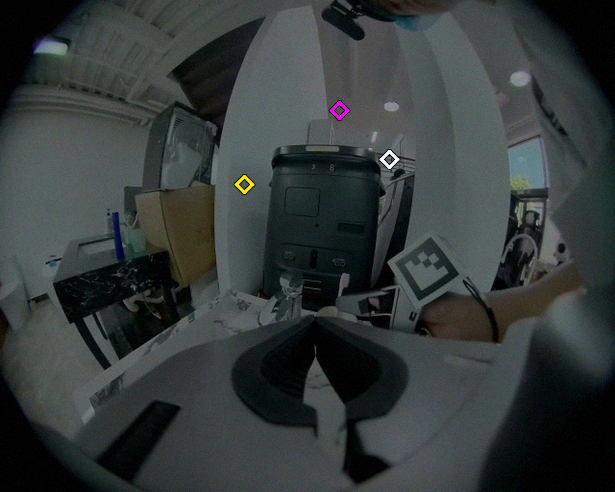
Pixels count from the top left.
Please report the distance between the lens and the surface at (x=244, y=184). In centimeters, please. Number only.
68.1

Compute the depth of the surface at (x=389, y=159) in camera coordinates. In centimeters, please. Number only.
491.4

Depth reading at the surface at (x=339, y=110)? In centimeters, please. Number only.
414.2

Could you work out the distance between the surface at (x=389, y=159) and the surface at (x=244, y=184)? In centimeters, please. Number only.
634.3

